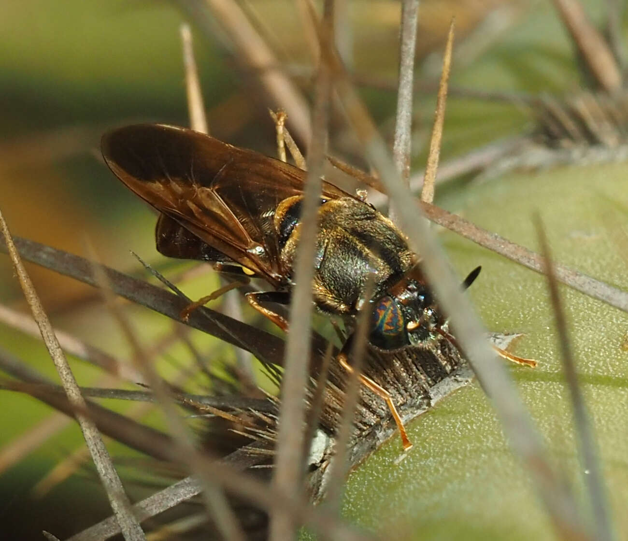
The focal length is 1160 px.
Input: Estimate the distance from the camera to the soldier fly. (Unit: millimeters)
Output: 49
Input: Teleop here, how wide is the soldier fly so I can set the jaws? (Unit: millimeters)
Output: 6
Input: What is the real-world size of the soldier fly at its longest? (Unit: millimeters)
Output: 17
